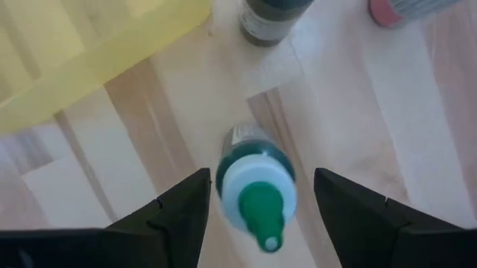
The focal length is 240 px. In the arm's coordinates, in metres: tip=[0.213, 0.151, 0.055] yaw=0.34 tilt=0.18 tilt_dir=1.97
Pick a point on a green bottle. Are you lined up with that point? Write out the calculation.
Green bottle: pixel (256, 175)
Going straight down, the gripper lands at: (262, 176)
Error right in the image ≈ -0.005 m
Error up in the image ≈ 0.009 m
Image right, in the arm's axes = (cos(yaw), sin(yaw)) = (cos(0.34), sin(0.34)) = (0.943, 0.333)
Image up, in the arm's axes = (-sin(yaw), cos(yaw)) = (-0.333, 0.943)
Move = error right × image right + error up × image up = -0.005 × (0.943, 0.333) + 0.009 × (-0.333, 0.943) = (-0.008, 0.007) m
New position = tip + move = (0.213, 0.151) + (-0.008, 0.007) = (0.205, 0.158) m
Distance to move = √((-0.008)² + 0.007²) = 0.011 m
Lined up (within 0.02 m)? 0.011 < 0.02, so yes
